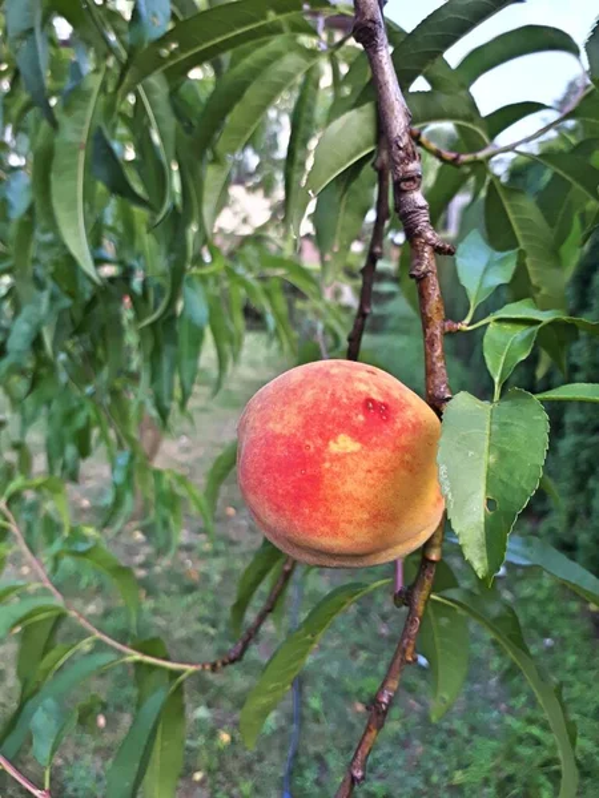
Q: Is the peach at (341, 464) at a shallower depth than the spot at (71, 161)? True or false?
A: true
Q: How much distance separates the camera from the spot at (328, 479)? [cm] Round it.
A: From the lens, the spot at (328, 479) is about 32 cm away.
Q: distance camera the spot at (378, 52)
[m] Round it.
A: The spot at (378, 52) appears at a camera distance of 0.35 m.
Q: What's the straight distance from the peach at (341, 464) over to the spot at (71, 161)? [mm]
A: Measured point to point, the peach at (341, 464) and the spot at (71, 161) are 189 mm apart.
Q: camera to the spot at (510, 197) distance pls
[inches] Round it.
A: The camera sees the spot at (510, 197) at a depth of 17 in.
